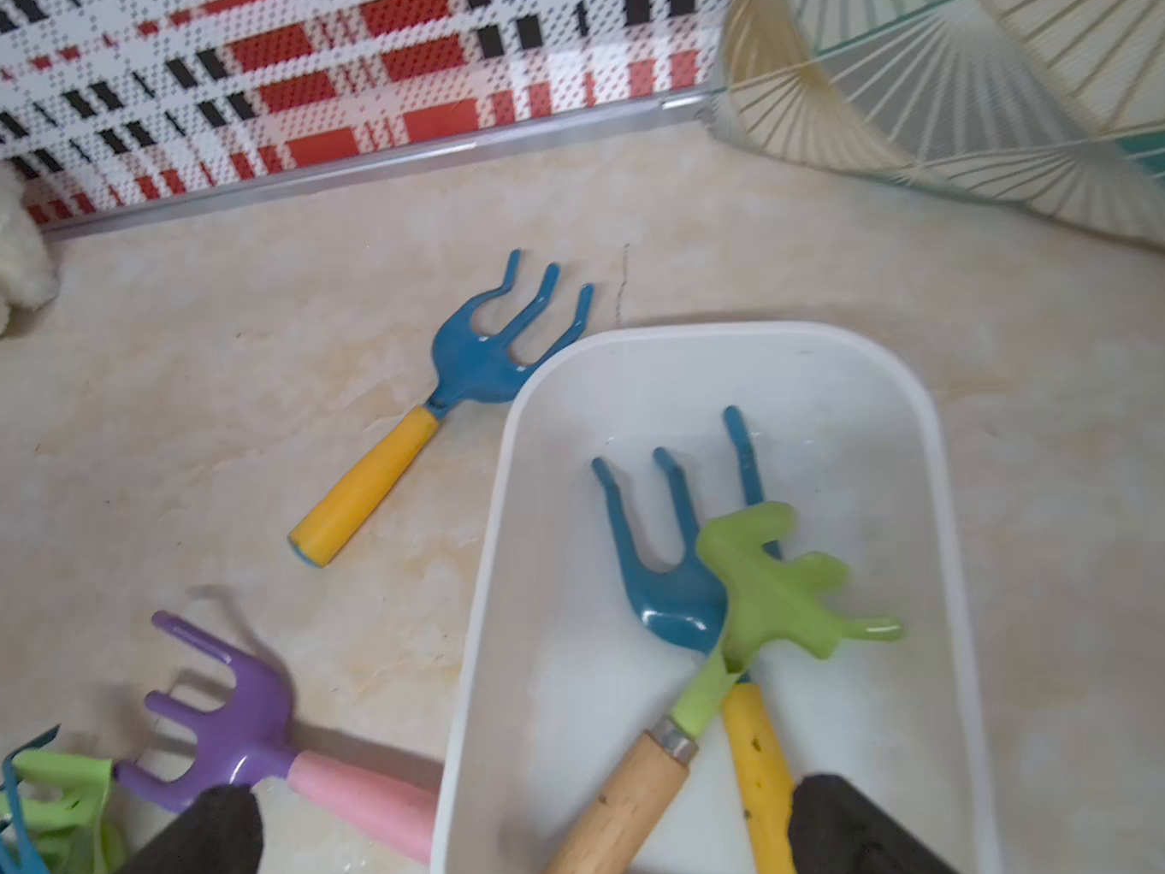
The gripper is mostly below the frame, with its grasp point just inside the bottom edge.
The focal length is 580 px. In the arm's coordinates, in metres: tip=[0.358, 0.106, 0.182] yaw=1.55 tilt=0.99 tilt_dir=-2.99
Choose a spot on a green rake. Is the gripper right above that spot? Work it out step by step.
Green rake: at (767, 590)
Spot straight below the gripper: (611, 835)
Error right in the image ~ 0.068 m
Error up in the image ~ 0.080 m
Image right, in the arm's axes = (cos(yaw), sin(yaw)) = (cos(1.55), sin(1.55)) = (0.021, 1.000)
Image up, in the arm's axes = (-sin(yaw), cos(yaw)) = (-1.000, 0.021)
Move = error right * image right + error up * image up = 0.068 * (0.021, 1.000) + 0.080 * (-1.000, 0.021) = (-0.079, 0.070) m
New position = tip + move = (0.358, 0.106) + (-0.079, 0.070) = (0.279, 0.176) m
Length of the move = sqrt((-0.079)**2 + 0.070**2) = 0.106 m
Lined up (within 0.02 m)? 0.106 >= 0.02, so no
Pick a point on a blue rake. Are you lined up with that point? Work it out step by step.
Blue rake: at (669, 581)
Spot straight below the gripper: (611, 835)
Error right in the image ~ 0.032 m
Error up in the image ~ 0.094 m
Image right, in the arm's axes = (cos(yaw), sin(yaw)) = (cos(1.55), sin(1.55)) = (0.021, 1.000)
Image up, in the arm's axes = (-sin(yaw), cos(yaw)) = (-1.000, 0.021)
Move = error right * image right + error up * image up = 0.032 * (0.021, 1.000) + 0.094 * (-1.000, 0.021) = (-0.093, 0.034) m
New position = tip + move = (0.358, 0.106) + (-0.093, 0.034) = (0.265, 0.140) m
Length of the move = sqrt((-0.093)**2 + 0.034**2) = 0.099 m
Lined up (within 0.02 m)? 0.099 >= 0.02, so no
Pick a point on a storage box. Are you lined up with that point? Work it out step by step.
Storage box: at (938, 492)
Spot straight below the gripper: (611, 835)
Error right in the image ~ 0.123 m
Error up in the image ~ 0.097 m
Image right, in the arm's axes = (cos(yaw), sin(yaw)) = (cos(1.55), sin(1.55)) = (0.021, 1.000)
Image up, in the arm's axes = (-sin(yaw), cos(yaw)) = (-1.000, 0.021)
Move = error right * image right + error up * image up = 0.123 * (0.021, 1.000) + 0.097 * (-1.000, 0.021) = (-0.094, 0.125) m
New position = tip + move = (0.358, 0.106) + (-0.094, 0.125) = (0.264, 0.231) m
Length of the move = sqrt((-0.094)**2 + 0.125**2) = 0.156 m
Lined up (within 0.02 m)? 0.156 >= 0.02, so no
